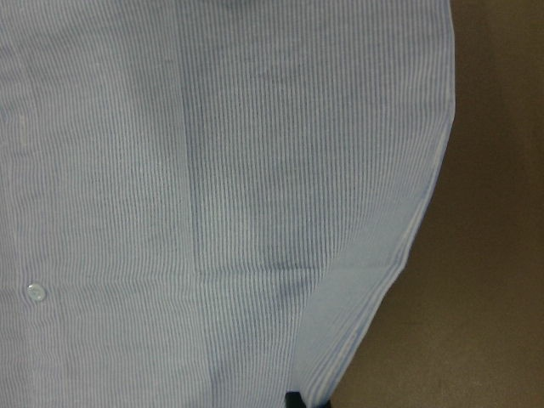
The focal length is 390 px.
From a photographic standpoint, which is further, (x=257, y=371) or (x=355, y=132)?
(x=257, y=371)

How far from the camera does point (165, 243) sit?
24.1cm

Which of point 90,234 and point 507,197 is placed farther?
point 90,234

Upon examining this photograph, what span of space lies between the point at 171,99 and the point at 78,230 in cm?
10.3

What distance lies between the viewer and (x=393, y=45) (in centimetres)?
21.0

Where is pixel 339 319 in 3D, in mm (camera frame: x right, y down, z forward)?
(32, 57, 191)

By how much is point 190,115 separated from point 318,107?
75mm

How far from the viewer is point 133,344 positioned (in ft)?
0.826

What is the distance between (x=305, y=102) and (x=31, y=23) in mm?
173

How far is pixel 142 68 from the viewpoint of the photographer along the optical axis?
0.767ft

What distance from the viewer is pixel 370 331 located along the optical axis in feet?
0.753

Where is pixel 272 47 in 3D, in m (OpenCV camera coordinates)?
(0.000, -0.088, 0.221)

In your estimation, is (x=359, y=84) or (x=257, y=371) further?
(x=257, y=371)

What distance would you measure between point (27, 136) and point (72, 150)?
31mm

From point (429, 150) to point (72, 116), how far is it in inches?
8.39

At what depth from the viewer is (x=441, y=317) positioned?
222mm

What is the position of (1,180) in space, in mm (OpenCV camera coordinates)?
(-178, -15, 257)

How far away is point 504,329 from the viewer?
0.711ft

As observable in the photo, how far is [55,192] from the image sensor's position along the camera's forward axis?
0.251 m

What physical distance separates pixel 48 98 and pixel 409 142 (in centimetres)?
22.0

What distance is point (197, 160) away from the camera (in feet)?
0.765
